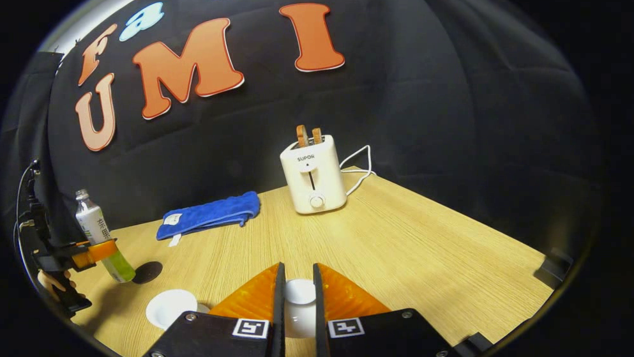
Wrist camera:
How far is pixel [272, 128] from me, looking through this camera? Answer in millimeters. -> About 613mm
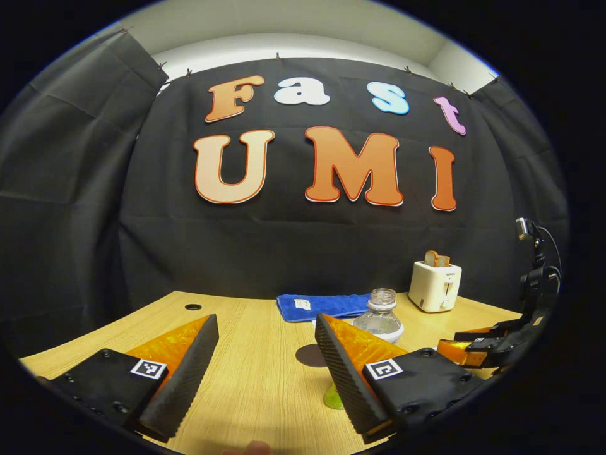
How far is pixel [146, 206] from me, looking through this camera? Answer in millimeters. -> About 580mm
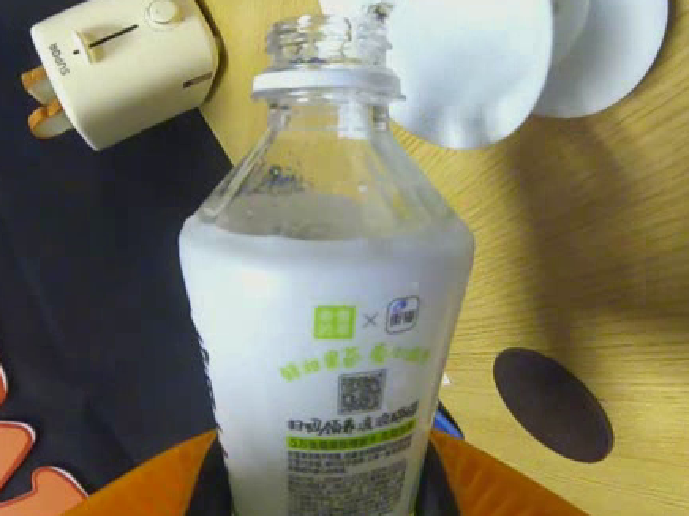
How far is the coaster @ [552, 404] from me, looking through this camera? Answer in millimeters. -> About 261mm
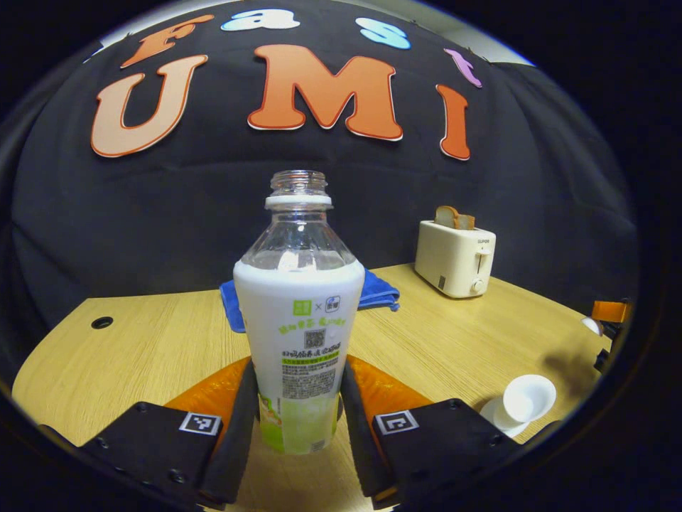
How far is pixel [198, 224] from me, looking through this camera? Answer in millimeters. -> About 384mm
